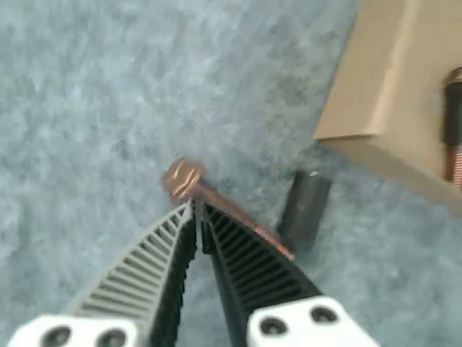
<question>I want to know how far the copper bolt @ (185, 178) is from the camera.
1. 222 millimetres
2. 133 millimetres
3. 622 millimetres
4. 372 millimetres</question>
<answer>2</answer>
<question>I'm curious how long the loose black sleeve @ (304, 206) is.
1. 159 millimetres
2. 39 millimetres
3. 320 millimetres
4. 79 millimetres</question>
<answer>2</answer>
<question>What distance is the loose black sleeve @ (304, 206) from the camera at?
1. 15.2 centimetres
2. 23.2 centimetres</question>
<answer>1</answer>
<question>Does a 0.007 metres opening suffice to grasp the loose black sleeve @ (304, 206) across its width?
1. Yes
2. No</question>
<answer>2</answer>
